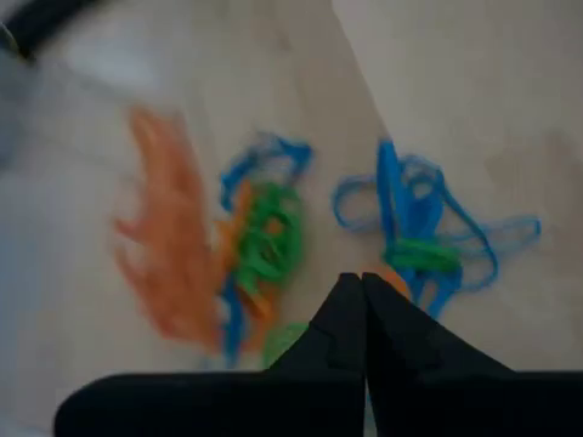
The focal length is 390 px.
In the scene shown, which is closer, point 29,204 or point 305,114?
point 305,114

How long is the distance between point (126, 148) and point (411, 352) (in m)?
0.374

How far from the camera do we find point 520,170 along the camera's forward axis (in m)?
0.205

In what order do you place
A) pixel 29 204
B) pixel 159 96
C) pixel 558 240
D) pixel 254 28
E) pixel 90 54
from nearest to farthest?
pixel 558 240, pixel 254 28, pixel 159 96, pixel 29 204, pixel 90 54

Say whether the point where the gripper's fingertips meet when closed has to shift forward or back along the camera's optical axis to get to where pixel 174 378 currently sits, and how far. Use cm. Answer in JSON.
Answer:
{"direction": "back", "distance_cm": 7.2}

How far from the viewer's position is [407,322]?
0.074 metres

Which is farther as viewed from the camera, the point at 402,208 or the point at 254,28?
the point at 254,28

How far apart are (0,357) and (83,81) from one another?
290 millimetres

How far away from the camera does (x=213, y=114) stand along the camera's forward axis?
339mm

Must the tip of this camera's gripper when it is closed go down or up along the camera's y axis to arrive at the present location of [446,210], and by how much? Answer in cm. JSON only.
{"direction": "up", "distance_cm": 2.5}

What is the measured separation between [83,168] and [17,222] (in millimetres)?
99

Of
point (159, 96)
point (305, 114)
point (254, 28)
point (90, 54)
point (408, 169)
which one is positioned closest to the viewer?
point (408, 169)

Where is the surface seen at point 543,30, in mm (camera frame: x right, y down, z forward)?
(152, -113, 222)

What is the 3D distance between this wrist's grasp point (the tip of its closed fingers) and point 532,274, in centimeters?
13.0

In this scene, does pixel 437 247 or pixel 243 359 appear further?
pixel 243 359

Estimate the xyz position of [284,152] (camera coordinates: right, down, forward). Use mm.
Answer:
(-4, -48, 288)

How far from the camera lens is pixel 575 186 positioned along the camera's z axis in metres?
0.190

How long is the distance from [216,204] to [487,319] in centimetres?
20.4

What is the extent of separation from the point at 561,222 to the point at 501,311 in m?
0.055

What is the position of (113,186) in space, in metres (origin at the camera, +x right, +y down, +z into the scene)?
(-0.161, -0.029, 0.375)

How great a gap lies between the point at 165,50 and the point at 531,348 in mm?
399

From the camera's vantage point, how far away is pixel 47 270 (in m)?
0.385

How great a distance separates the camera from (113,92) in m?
0.423

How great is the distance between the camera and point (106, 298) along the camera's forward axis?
1.101 feet

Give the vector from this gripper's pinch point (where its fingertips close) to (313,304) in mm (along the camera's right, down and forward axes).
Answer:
(-7, 33, 135)

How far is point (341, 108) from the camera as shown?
27.7 centimetres

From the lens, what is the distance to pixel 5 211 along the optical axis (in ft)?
1.484
